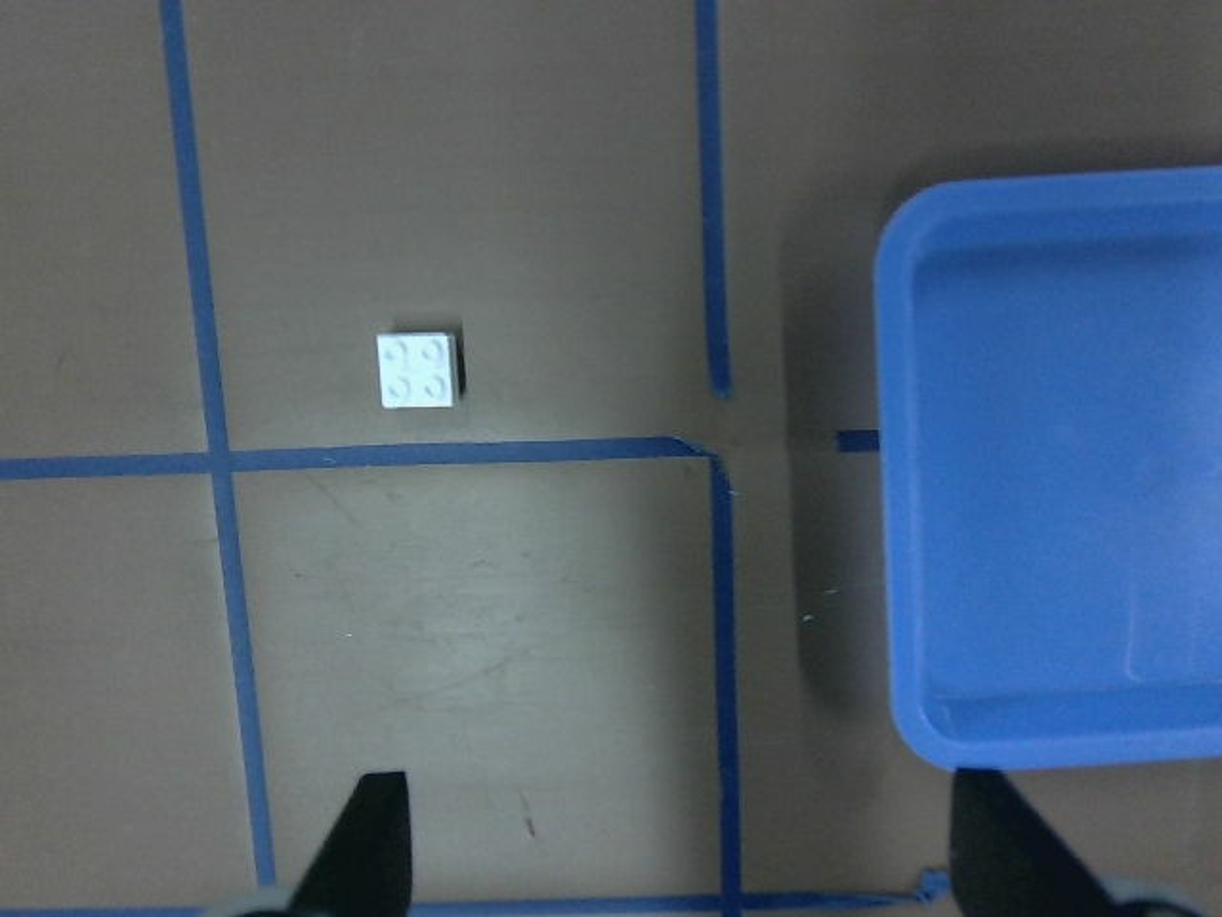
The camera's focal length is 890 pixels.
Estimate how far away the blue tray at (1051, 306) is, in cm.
40.8
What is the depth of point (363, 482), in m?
0.430
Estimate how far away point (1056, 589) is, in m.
0.436
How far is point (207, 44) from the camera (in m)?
0.399
